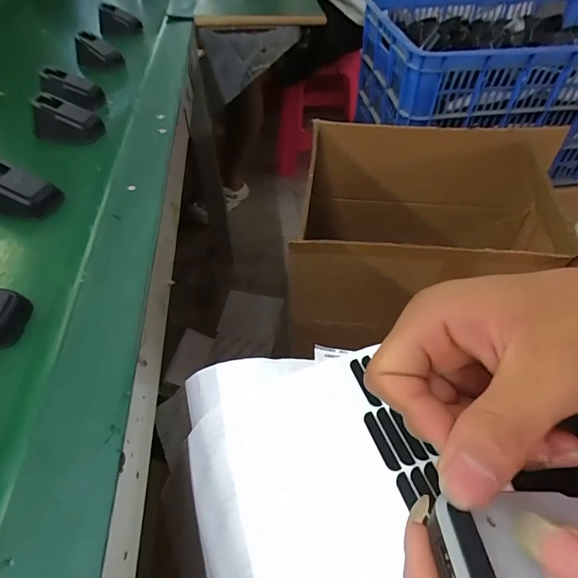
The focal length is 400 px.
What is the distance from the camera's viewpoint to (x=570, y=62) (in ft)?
2.320

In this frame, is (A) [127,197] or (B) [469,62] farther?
(B) [469,62]

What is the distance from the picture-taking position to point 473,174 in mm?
824

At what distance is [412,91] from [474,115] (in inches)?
5.40

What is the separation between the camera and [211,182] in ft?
3.538

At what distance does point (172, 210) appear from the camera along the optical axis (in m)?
0.414

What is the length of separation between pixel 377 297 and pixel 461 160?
39.9 cm

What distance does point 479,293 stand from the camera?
0.530 feet

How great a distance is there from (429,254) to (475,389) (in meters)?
0.397

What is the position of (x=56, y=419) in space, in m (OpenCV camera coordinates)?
(-0.137, 0.077, 0.233)

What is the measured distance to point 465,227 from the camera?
88.6 centimetres

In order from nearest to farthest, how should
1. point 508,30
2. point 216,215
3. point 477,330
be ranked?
point 477,330
point 508,30
point 216,215

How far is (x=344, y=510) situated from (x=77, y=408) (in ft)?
0.555

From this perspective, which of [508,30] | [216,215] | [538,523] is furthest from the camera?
[216,215]

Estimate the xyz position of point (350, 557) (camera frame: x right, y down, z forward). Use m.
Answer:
(0.034, 0.148, 0.218)

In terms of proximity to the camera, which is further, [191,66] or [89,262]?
[191,66]

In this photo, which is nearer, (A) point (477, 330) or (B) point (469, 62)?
(A) point (477, 330)

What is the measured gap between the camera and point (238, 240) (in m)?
1.308

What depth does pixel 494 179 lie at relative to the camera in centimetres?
82.4

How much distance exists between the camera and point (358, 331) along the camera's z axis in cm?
67.0

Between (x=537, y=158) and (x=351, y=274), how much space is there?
50.0 centimetres

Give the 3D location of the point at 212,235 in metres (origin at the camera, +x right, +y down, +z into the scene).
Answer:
(-0.249, -0.175, 1.286)

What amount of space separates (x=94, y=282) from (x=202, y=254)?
0.950 meters
